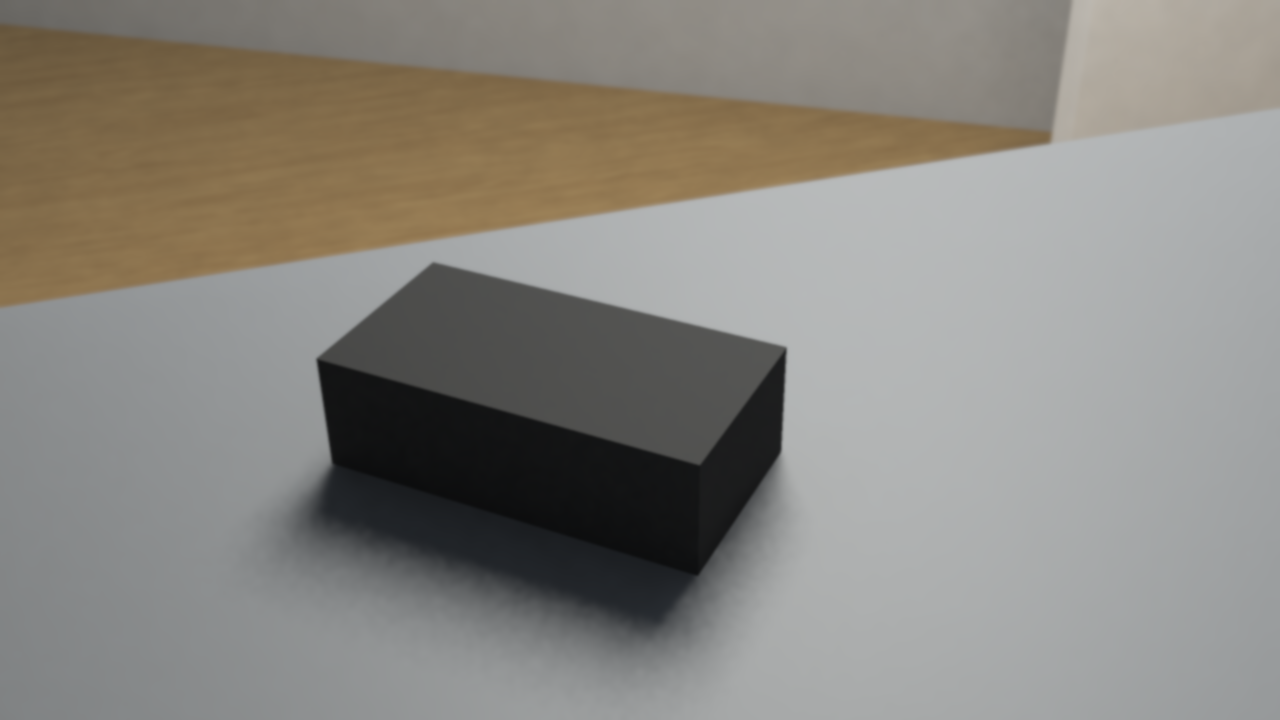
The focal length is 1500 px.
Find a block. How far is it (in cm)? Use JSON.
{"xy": [558, 412], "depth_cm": 24.2}
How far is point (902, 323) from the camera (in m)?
0.31
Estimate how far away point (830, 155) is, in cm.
255.1
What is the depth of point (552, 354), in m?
0.26
